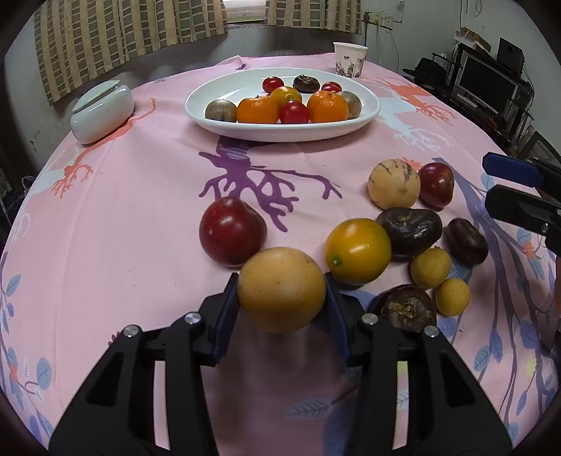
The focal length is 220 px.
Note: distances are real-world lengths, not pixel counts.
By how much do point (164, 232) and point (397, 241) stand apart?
0.520 ft

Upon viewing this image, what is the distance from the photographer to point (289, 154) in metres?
0.196

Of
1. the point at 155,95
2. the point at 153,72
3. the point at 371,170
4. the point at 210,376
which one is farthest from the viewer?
the point at 153,72

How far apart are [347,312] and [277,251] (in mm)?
45

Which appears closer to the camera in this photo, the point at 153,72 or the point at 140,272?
the point at 140,272

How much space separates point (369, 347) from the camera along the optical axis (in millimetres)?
64

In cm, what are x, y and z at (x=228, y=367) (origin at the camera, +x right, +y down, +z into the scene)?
(-2.8, 7.8, 9.5)

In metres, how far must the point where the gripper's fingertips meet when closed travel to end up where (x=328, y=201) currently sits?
0.065

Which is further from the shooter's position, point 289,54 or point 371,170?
point 289,54

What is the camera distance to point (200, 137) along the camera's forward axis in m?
0.223

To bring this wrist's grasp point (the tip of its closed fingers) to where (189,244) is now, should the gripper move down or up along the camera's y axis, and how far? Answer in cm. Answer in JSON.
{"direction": "up", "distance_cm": 2.0}

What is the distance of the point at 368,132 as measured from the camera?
228mm

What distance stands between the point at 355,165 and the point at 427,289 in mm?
126

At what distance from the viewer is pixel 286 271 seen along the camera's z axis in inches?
3.83

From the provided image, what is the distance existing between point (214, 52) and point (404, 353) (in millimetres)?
1093

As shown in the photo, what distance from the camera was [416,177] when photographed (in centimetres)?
13.2

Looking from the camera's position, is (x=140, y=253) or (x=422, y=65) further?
(x=422, y=65)

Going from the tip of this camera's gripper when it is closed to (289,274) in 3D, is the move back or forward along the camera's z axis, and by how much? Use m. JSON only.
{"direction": "back", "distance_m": 0.034}

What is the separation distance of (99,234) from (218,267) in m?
0.123

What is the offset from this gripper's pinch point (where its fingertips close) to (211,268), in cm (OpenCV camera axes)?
(-4.4, -0.6, 0.0)

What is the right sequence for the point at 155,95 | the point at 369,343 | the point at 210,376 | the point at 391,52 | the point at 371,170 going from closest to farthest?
the point at 369,343
the point at 210,376
the point at 371,170
the point at 155,95
the point at 391,52

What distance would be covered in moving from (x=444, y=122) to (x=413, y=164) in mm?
196

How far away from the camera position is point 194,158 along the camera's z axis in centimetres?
18.0

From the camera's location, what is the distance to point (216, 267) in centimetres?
13.1

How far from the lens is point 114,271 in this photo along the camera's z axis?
0.406 feet

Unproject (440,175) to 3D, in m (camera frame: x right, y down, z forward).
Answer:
(0.134, -0.039, 0.141)

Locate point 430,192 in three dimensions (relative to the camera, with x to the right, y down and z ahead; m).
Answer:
(0.127, -0.026, 0.150)
